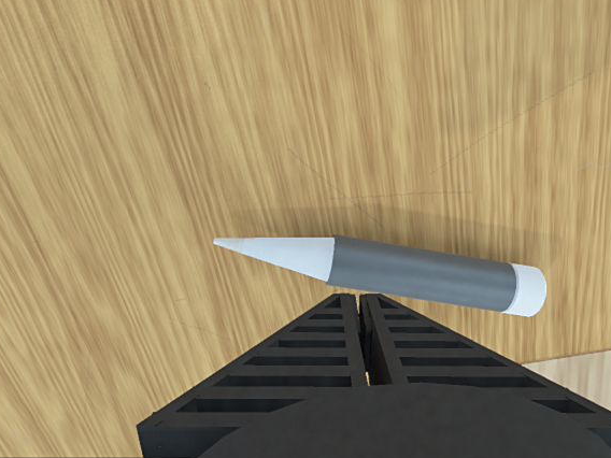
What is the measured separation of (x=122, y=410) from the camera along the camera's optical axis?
18.8cm

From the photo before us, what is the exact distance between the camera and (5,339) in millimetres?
176

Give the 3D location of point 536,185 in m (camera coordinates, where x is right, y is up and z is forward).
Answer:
(0.083, 0.015, 0.146)

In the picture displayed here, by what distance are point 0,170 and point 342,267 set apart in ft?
0.40

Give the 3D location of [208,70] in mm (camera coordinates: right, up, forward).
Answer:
(-31, 50, 137)

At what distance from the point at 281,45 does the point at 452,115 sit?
6.0 cm

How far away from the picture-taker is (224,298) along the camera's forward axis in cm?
16.6

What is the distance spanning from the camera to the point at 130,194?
0.500ft

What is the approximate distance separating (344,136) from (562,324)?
0.12 meters

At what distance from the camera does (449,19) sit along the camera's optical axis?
0.13m

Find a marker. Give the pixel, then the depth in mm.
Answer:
(403, 271), 140 mm

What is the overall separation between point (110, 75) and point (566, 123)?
0.15 meters

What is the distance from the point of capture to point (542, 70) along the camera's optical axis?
133 millimetres

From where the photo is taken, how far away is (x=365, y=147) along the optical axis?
0.472 feet

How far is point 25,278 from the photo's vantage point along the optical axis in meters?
0.17
